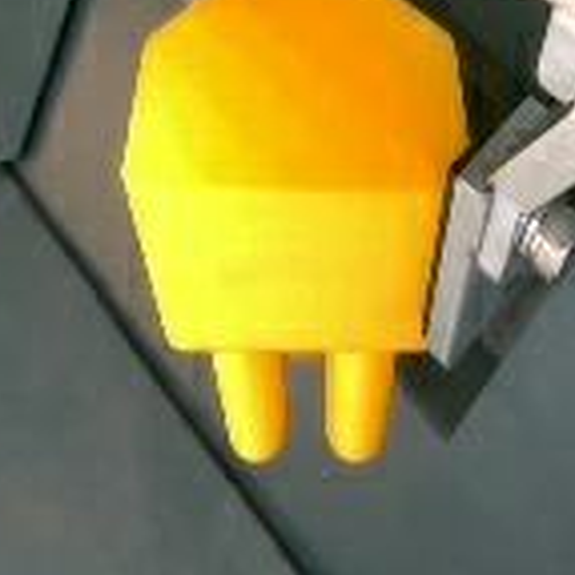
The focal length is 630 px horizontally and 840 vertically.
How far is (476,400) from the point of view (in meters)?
0.304

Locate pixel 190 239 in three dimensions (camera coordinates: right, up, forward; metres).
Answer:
(-0.019, 0.007, 0.127)

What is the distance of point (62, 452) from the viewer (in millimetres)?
372

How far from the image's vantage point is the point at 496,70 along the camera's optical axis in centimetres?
25.5

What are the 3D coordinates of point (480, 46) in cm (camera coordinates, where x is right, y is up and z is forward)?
(8.5, 8.0, 27.6)

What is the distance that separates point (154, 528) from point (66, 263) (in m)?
0.144

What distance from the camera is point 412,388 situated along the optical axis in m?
0.280

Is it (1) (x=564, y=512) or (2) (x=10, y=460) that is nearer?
(1) (x=564, y=512)

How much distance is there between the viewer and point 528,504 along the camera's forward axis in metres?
0.298

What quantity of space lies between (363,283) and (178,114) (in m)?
0.045

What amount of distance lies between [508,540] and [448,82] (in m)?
0.232

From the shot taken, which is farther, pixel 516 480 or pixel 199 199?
pixel 516 480

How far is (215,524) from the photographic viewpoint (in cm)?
36.1

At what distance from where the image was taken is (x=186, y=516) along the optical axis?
362mm

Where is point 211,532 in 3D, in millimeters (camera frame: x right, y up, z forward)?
(-44, -106, 360)

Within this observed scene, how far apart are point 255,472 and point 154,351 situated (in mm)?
86

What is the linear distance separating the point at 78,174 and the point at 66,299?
2.38 inches

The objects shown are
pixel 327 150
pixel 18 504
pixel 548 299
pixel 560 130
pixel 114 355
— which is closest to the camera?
pixel 560 130

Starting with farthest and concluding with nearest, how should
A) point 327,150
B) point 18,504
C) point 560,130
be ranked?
point 18,504 > point 327,150 > point 560,130

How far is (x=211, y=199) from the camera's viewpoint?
0.120 meters

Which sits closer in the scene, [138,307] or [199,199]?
[199,199]

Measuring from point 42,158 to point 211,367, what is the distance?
160mm

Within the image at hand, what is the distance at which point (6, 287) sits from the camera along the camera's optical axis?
405 millimetres
